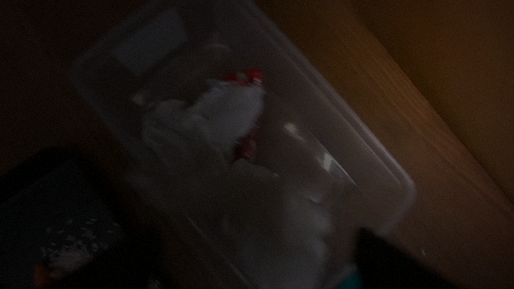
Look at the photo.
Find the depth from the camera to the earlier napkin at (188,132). 30.3 centimetres
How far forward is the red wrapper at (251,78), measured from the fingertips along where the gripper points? 23.7 centimetres
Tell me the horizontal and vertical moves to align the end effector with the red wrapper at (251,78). left 0.8 centimetres and up 0.9 centimetres
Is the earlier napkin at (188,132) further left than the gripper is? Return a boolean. true
